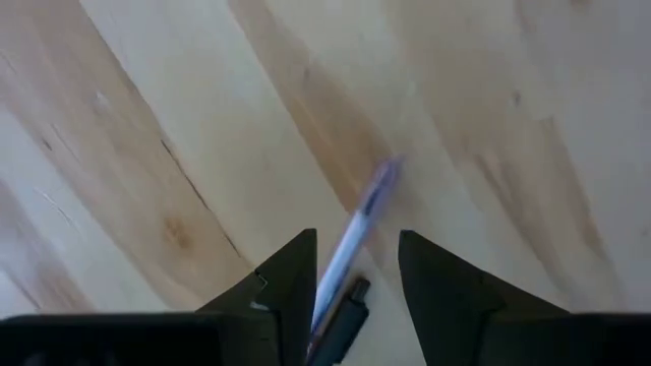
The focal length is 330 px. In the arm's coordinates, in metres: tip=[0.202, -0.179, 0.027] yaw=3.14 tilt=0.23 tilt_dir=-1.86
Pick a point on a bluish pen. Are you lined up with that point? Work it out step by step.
Bluish pen: at (355, 229)
Spot straight below the gripper: (348, 224)
Offset right in the picture ≈ 0.003 m
Offset up in the picture ≈ -0.002 m
Picture right, in the arm's axes = (cos(yaw), sin(yaw)) = (cos(3.14), sin(3.14)) = (-1.000, 0.002)
Picture up, in the arm's axes = (-sin(yaw), cos(yaw)) = (-0.002, -1.000)
Move = offset right × picture right + offset up × picture up = 0.003 × (-1.000, 0.002) + (-0.002) × (-0.002, -1.000) = (-0.003, 0.002) m
New position = tip + move = (0.202, -0.179) + (-0.003, 0.002) = (0.199, -0.177) m
Distance to move = √((-0.003)² + 0.002²) = 0.004 m
Lined up (within 0.02 m)? 0.004 < 0.02, so yes
